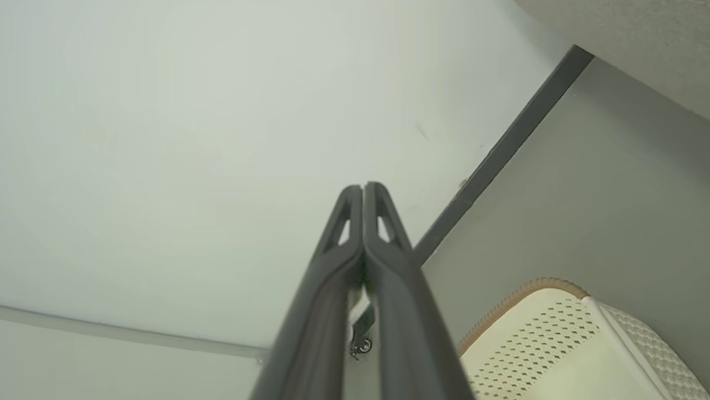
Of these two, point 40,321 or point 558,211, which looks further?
point 40,321

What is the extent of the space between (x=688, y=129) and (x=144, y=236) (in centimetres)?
88.5

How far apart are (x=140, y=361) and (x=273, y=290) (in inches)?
13.38

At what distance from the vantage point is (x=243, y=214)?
748 mm

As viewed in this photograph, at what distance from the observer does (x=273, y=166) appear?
0.678m

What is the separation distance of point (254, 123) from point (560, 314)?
505mm

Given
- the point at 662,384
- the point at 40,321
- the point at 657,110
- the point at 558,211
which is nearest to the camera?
the point at 662,384

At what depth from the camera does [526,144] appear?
67.8cm

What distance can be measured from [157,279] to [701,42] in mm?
932

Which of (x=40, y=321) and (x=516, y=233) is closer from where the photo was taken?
(x=516, y=233)

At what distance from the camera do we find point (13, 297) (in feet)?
2.680

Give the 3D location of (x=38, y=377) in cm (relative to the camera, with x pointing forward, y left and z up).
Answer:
(75.0, 64.3, -36.2)

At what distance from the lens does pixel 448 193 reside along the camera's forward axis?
0.781m

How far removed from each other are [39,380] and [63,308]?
0.170 m

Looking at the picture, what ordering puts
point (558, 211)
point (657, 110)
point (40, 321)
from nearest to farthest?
point (657, 110), point (558, 211), point (40, 321)

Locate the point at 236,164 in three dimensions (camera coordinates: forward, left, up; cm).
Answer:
(66.6, 20.9, 6.3)

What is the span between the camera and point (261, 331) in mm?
1026

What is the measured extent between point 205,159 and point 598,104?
2.070 feet

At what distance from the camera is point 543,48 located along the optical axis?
0.587m

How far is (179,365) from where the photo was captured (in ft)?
2.979

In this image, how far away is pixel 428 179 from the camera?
747mm

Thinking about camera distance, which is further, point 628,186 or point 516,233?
point 516,233

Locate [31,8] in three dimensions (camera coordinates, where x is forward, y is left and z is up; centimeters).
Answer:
(44.0, 40.4, 23.9)
